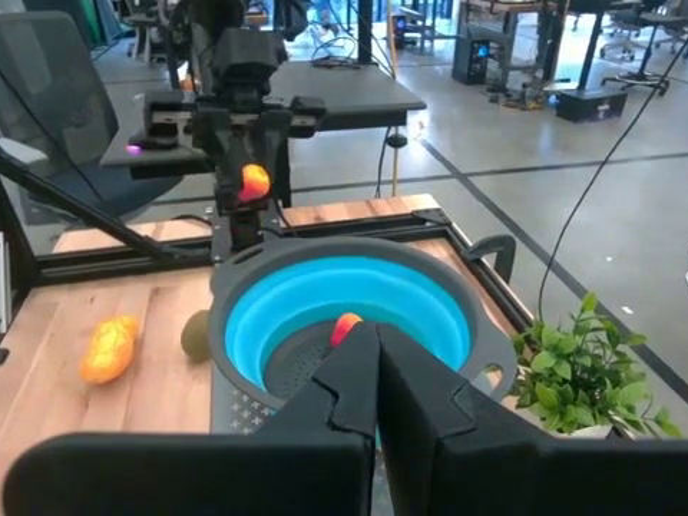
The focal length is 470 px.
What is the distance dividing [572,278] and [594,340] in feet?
6.408

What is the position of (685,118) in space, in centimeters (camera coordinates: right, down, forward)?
(306.3, -125.2, 415.9)

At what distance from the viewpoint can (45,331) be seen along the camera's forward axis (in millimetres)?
661

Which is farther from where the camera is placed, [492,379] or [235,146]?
[235,146]

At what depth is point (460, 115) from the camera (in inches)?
170.09

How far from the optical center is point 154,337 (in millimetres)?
649

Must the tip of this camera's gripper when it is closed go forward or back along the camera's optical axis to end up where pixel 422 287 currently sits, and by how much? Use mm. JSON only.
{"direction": "forward", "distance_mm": 292}

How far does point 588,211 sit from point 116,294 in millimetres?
2745

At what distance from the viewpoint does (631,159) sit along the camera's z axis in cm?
341.4

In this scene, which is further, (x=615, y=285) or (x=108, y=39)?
(x=108, y=39)

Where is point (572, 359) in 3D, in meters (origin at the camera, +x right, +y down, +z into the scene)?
(0.211, 0.093, 0.428)

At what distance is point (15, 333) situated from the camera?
0.659m

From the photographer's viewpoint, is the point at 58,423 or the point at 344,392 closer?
the point at 344,392

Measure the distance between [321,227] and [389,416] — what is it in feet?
2.647

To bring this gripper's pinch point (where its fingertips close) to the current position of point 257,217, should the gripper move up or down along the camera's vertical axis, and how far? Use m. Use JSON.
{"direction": "up", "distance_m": 0.089}

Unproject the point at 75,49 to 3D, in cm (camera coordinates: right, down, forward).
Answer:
(-110.4, -85.7, 187.4)

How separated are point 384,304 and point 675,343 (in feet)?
6.348

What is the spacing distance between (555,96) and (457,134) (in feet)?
4.141

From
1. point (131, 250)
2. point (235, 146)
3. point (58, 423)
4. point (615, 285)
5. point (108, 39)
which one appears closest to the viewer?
point (235, 146)

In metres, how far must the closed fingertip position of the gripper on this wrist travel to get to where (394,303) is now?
0.310

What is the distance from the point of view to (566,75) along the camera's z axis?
481.3cm

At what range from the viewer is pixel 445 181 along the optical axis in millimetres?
3132

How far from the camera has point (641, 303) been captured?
6.731 feet

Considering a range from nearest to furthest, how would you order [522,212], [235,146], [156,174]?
[235,146] → [156,174] → [522,212]

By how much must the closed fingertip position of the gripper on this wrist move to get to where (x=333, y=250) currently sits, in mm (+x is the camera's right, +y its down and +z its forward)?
(-19, -26, 310)

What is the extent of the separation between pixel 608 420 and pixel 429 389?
44.6 cm

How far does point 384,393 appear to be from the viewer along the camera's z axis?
0.086 m
